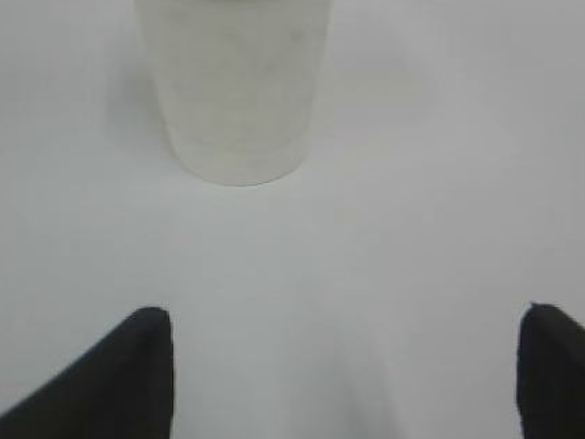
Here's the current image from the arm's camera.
Can you tell how far the surface at (264, 37) is from the camera?
20.3 cm
I need to know: is the surface at (285, 196) nearer the camera than the surface at (252, 419) is?
no
How far away from the viewer does the cup at (236, 30) sit?
19.9 cm
Depth of the surface at (13, 318) from the viewer?
20.9 cm
